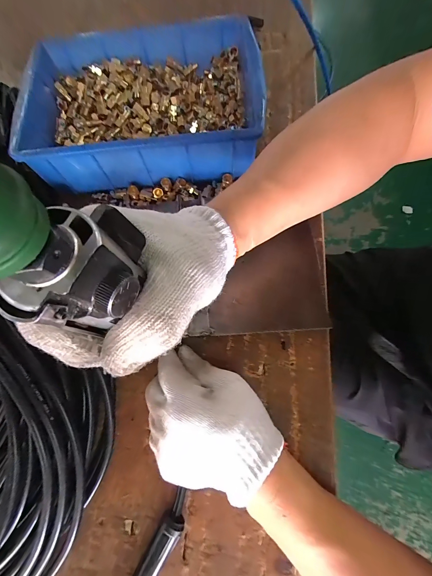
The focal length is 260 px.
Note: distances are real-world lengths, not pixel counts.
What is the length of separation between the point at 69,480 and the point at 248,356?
0.199 meters

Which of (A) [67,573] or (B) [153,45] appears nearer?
(A) [67,573]

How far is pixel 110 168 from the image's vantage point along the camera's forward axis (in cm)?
32.0

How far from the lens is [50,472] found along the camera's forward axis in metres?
0.230

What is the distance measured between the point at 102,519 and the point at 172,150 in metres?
0.388

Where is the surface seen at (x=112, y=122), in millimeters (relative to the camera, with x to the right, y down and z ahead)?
(-143, -228, 358)

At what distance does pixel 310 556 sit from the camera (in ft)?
0.656

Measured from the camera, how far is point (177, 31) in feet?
1.103

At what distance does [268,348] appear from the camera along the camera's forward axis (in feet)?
0.976

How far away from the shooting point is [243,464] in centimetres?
20.8

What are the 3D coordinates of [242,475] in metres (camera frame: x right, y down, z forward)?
(0.021, 0.147, 0.209)

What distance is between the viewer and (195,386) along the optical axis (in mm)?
228

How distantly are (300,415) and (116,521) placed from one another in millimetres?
208

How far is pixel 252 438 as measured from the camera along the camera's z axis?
0.212 m

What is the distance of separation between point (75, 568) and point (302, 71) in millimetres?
690

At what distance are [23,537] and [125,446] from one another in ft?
0.349

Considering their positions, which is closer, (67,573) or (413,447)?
(67,573)

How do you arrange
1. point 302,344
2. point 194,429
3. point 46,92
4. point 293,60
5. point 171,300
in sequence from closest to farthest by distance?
point 171,300 → point 194,429 → point 302,344 → point 46,92 → point 293,60

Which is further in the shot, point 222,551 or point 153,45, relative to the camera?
point 153,45

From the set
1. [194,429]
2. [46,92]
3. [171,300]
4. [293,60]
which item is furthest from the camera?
[293,60]

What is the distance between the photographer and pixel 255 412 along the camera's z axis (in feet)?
0.745

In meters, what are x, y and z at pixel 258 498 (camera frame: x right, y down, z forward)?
(0.033, 0.166, 0.209)

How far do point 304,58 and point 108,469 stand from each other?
0.640 m
